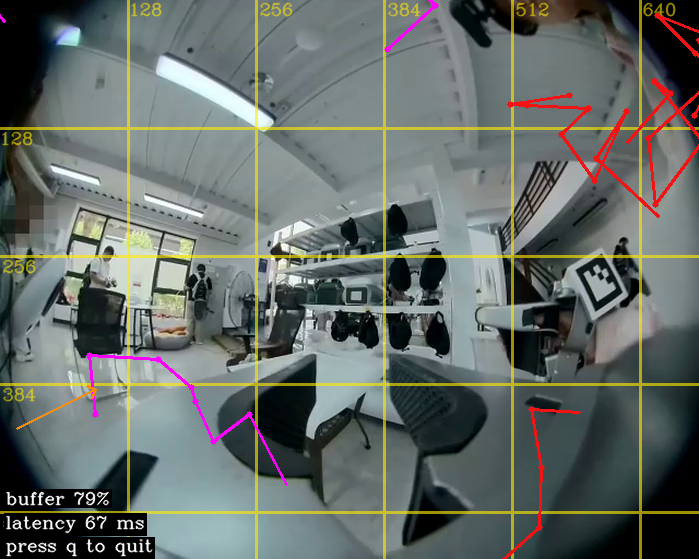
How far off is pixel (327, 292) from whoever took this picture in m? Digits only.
1.67

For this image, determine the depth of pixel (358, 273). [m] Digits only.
2.03

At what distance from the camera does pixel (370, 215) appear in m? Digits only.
1.46

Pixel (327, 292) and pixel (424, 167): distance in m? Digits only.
1.91

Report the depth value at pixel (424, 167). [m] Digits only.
1.73

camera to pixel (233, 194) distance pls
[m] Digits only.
2.44

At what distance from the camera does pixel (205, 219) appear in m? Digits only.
3.17

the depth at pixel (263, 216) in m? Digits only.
3.27

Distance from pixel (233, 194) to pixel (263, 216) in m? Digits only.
0.87

